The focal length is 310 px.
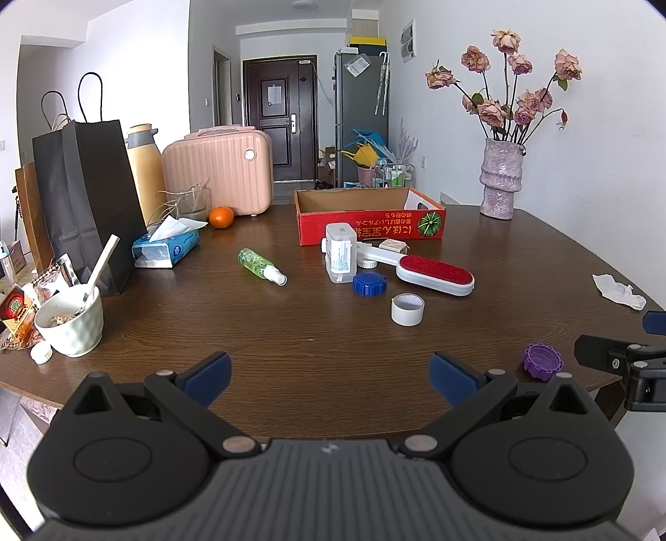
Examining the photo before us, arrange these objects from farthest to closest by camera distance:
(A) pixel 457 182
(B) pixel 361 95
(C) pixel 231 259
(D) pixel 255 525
1. (B) pixel 361 95
2. (A) pixel 457 182
3. (C) pixel 231 259
4. (D) pixel 255 525

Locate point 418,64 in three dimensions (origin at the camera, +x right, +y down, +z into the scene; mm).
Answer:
(668, -1620, 1902)

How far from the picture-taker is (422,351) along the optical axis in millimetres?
364

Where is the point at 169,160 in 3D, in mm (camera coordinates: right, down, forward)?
(-441, -320, 726)

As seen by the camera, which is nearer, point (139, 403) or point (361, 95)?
point (139, 403)

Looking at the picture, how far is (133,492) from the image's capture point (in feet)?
0.12

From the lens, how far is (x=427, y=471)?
5.0cm

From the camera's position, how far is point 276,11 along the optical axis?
10.090 ft

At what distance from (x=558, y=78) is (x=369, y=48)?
2.97 m

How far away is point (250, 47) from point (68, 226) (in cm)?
502.9

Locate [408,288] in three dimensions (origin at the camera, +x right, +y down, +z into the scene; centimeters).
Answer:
(12.5, 1.8, 49.6)

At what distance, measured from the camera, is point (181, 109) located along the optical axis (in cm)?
243.3

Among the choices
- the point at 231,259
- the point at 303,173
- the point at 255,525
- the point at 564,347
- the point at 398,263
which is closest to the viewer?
the point at 255,525

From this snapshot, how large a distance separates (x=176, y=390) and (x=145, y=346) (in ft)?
1.19

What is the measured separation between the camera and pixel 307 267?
1.859 feet

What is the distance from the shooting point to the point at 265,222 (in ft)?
2.61

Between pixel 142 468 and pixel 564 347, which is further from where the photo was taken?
pixel 564 347

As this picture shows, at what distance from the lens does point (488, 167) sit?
2.662ft

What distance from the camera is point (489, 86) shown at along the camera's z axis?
1088mm

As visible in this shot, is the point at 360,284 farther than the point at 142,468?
Yes

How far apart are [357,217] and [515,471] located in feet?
2.01

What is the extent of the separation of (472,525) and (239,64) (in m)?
5.38

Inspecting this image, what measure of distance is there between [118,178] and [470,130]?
5.043 feet
